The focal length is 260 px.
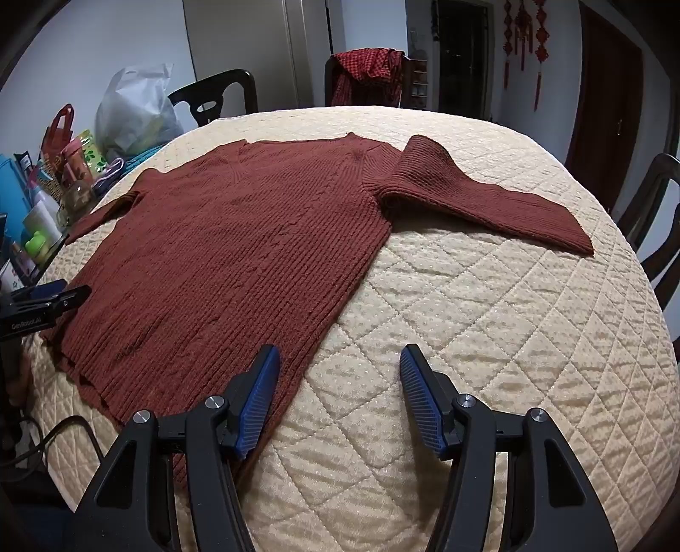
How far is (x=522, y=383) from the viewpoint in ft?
0.307

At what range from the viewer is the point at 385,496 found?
7.1cm

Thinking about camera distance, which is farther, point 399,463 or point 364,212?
point 364,212

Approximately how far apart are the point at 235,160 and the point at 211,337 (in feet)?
0.889

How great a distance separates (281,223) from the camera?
173 millimetres

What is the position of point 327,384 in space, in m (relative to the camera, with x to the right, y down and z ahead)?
(-0.006, 0.043, 0.105)

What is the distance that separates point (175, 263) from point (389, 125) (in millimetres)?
379

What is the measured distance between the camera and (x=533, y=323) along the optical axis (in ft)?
0.375

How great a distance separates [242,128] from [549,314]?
63.0cm

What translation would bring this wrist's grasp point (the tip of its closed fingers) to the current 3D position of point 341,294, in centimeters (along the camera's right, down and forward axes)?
(-0.1, -3.1, 0.3)

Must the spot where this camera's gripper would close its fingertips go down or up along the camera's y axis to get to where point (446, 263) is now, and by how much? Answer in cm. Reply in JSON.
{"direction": "up", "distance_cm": 4.8}

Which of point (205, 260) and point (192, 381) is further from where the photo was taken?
point (205, 260)

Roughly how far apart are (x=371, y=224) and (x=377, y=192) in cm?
3.1

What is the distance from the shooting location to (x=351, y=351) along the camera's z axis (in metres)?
0.114

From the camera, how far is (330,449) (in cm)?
8.6

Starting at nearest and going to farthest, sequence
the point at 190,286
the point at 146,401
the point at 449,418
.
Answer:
the point at 449,418 < the point at 146,401 < the point at 190,286

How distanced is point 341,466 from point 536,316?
0.413 feet

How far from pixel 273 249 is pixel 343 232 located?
0.045 meters

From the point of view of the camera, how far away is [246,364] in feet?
0.347

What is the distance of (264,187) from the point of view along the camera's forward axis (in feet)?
0.720

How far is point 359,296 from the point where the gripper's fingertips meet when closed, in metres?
0.031

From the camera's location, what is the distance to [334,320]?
0.125 metres

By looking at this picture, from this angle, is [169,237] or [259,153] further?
[259,153]

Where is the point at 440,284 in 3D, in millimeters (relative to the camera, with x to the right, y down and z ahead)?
(55, 1, 137)

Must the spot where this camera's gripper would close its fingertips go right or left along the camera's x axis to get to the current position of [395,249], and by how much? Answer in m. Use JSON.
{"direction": "right", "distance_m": 0.032}

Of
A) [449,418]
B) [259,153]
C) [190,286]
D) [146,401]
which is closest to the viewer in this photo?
[449,418]

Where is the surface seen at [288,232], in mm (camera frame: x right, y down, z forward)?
(-34, -33, 165)
